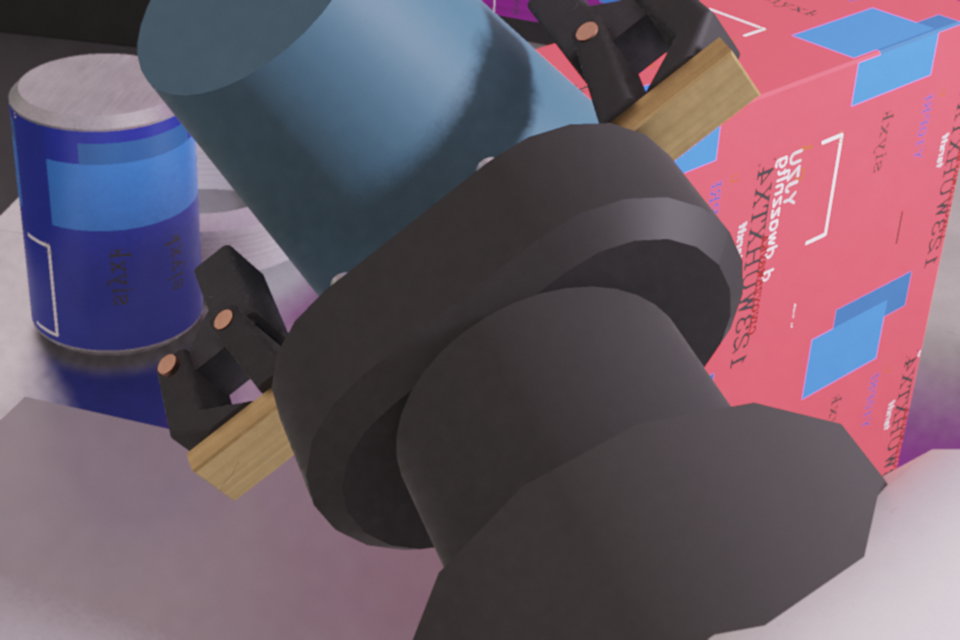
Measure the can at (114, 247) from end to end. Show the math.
True size ~ 12.7 cm
Edge pixels: (95, 54), (126, 354)
Apparent size = sqrt((126 - 95)**2 + (354 - 54)**2) = 302 px
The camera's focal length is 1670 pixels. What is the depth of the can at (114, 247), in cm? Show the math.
Depth = focal length * true size / apparent size = 1670 * 12.7 / 302 = 70.2 cm
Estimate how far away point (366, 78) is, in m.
0.317
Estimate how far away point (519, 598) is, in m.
0.221
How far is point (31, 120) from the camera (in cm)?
65.6
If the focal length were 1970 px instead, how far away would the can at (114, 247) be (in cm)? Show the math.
Depth = focal length * true size / apparent size = 1970 * 12.7 / 302 = 82.8 cm
